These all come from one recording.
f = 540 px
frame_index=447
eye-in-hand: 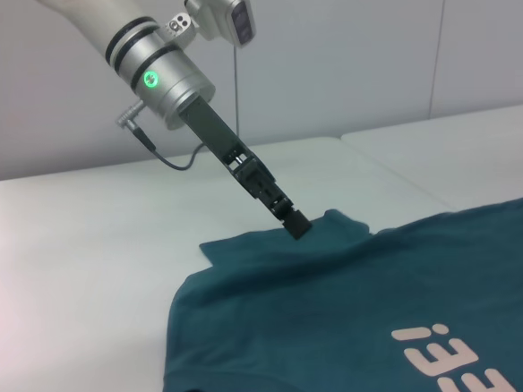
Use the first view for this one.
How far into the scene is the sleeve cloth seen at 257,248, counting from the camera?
about 61.4 cm
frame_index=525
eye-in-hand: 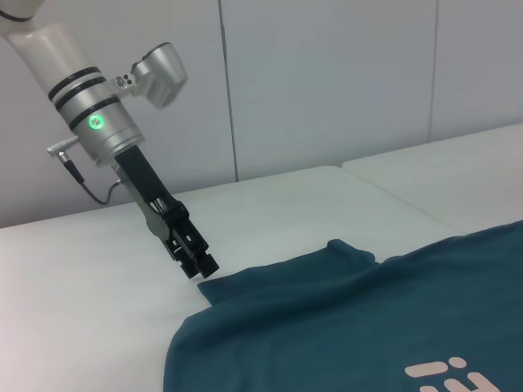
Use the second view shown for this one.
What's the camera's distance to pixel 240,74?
about 86.9 cm
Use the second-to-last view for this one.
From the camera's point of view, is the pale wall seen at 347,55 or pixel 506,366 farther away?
the pale wall seen at 347,55
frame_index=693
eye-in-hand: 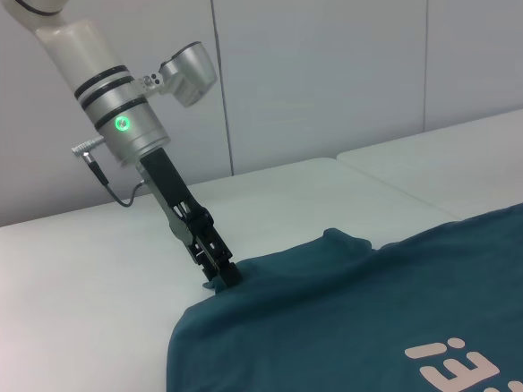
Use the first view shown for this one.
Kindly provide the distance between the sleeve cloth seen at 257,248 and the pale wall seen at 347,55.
about 47.3 cm
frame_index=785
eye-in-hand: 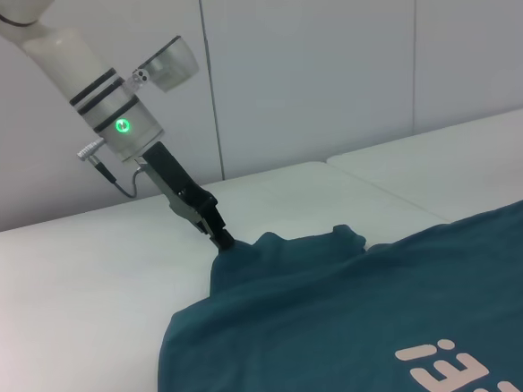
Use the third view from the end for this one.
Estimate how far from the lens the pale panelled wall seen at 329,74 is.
about 91.7 cm
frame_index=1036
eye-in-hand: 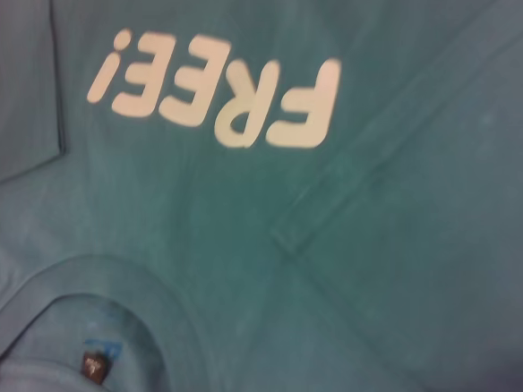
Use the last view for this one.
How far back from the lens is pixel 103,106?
about 36.3 cm
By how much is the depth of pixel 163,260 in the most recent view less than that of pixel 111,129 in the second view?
17.4 cm
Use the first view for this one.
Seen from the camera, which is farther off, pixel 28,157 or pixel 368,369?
pixel 28,157
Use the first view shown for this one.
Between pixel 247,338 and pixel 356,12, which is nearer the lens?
pixel 247,338
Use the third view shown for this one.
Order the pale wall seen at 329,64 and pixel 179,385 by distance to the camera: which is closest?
pixel 179,385
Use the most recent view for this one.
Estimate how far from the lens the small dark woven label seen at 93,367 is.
about 31.4 cm
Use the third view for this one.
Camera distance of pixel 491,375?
about 41.8 cm
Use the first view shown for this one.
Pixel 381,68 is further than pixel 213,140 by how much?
about 54.2 cm
